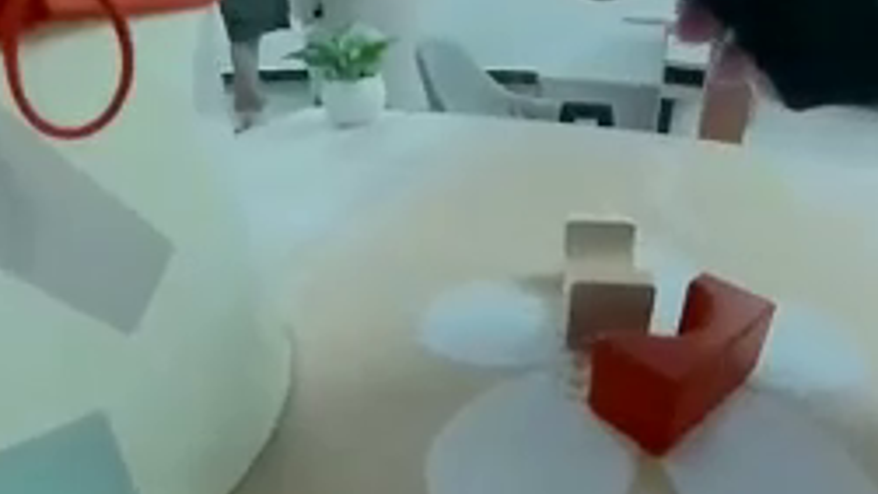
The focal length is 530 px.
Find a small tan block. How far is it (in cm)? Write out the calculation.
Location: (606, 296)
Edges: (561, 285), (652, 285)
Apparent span = 652 - 561 = 91 px
True span ~ 3.2 cm
Depth = focal length * true span / apparent span = 530 * 3.2 / 91 = 18.6 cm
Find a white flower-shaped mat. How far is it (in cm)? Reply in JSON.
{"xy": [522, 471], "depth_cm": 15.0}
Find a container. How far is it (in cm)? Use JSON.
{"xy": [15, 352], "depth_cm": 8.1}
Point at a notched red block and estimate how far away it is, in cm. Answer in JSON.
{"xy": [680, 359], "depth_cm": 14.4}
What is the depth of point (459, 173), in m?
0.363
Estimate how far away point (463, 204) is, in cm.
31.4
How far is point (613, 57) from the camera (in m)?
2.819
